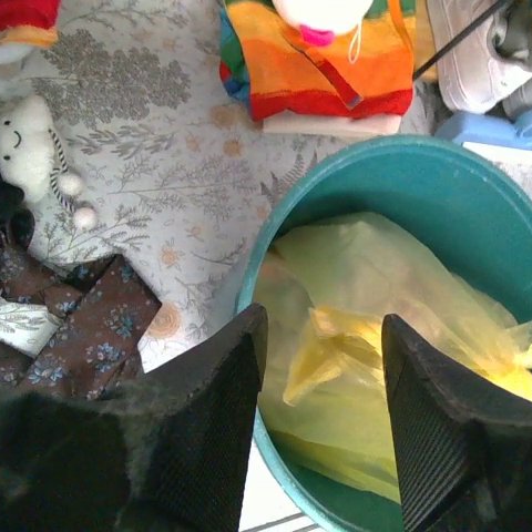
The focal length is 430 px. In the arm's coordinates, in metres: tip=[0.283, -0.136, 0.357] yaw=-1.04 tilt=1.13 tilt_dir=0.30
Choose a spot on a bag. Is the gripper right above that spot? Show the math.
Bag: pixel (417, 288)
Spot straight below the gripper: (182, 336)
Error right in the picture ≈ 0.097 m
Error up in the picture ≈ 0.028 m
Picture right, in the arm's axes = (cos(yaw), sin(yaw)) = (cos(-1.04), sin(-1.04)) = (0.506, -0.862)
Picture up, in the arm's axes = (-sin(yaw), cos(yaw)) = (0.862, 0.506)
Move = error right × picture right + error up × picture up = 0.097 × (0.506, -0.862) + 0.028 × (0.862, 0.506) = (0.073, -0.069) m
Goal = tip + move = (0.283, -0.136) + (0.073, -0.069) = (0.356, -0.205) m
Length of the move = √(0.073² + (-0.069)²) = 0.100 m
Lined up (within 0.02 m)? 0.100 ≥ 0.02, so no
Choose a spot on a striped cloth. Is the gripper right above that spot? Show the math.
Striped cloth: pixel (317, 55)
Spot straight below the gripper: (182, 336)
Error right in the picture ≈ 0.113 m
Error up in the picture ≈ 0.325 m
Picture right, in the arm's axes = (cos(yaw), sin(yaw)) = (cos(-1.04), sin(-1.04)) = (0.506, -0.862)
Picture up, in the arm's axes = (-sin(yaw), cos(yaw)) = (0.862, 0.506)
Move = error right × picture right + error up × picture up = 0.113 × (0.506, -0.862) + 0.325 × (0.862, 0.506) = (0.337, 0.067) m
Goal = tip + move = (0.283, -0.136) + (0.337, 0.067) = (0.620, -0.069) m
Length of the move = √(0.337² + 0.067²) = 0.344 m
Lined up (within 0.02 m)? 0.344 ≥ 0.02, so no
